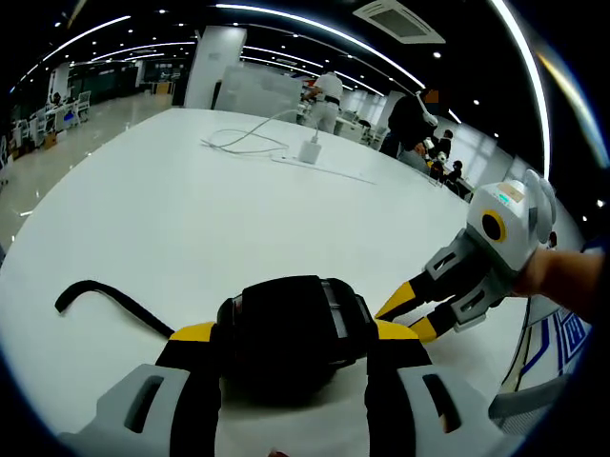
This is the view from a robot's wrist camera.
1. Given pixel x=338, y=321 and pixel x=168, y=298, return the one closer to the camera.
Pixel x=338, y=321.
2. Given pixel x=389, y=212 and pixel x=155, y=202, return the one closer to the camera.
Pixel x=155, y=202.
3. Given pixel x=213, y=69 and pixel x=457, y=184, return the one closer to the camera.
Pixel x=457, y=184.
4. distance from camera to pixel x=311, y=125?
251.0 cm.
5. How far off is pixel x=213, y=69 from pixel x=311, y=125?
286.5 cm.
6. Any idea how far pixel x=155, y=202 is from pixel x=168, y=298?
14.6 cm.
